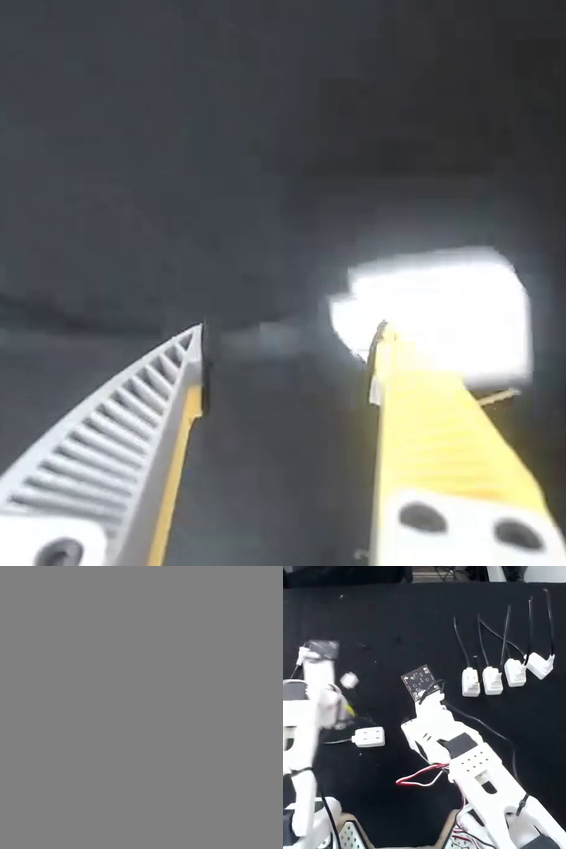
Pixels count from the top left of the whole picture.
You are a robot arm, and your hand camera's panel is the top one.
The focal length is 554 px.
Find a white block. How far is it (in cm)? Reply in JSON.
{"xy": [438, 310], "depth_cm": 18.7}
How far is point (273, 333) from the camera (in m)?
0.19
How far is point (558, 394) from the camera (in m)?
0.20
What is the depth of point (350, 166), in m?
0.17
